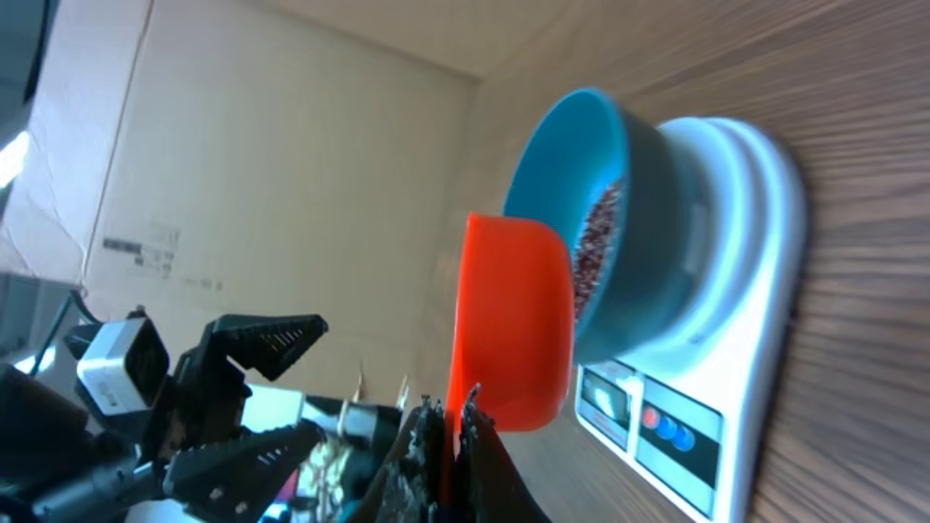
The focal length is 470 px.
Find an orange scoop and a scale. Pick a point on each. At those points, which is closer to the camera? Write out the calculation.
Orange scoop: pixel (515, 311), depth ≈ 11.0 cm
Scale: pixel (670, 400), depth ≈ 27.0 cm
Comparison: 11.0 < 27.0
Closer: orange scoop
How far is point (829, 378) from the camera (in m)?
0.210
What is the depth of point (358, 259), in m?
1.046
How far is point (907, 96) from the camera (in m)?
0.204
